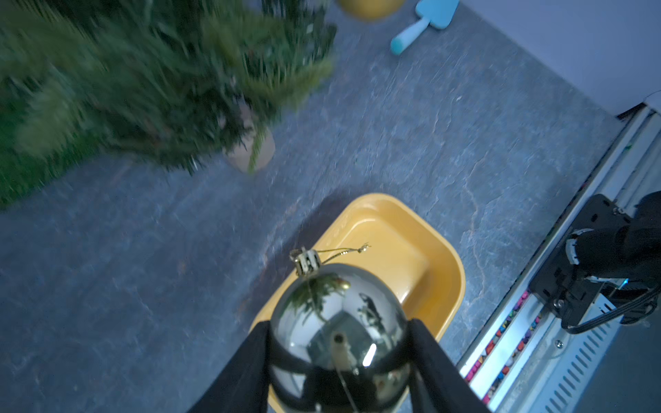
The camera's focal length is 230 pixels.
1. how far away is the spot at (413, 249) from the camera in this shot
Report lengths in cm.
Approx. 33.3 cm.
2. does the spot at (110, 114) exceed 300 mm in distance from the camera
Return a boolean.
False
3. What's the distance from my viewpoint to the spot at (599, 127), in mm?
Approx. 417 mm.
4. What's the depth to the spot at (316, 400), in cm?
Approx. 7.0 cm.
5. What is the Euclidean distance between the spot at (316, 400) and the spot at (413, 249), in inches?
Approx. 11.4 in.
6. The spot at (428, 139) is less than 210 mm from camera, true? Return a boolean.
False
